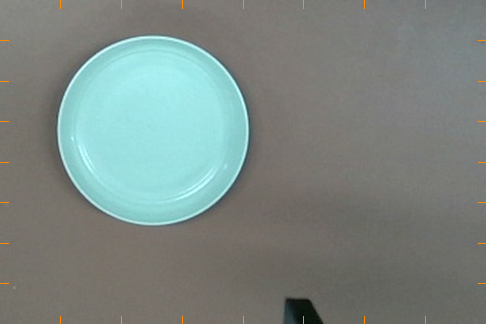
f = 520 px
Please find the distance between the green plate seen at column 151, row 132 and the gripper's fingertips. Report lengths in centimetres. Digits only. 40.2
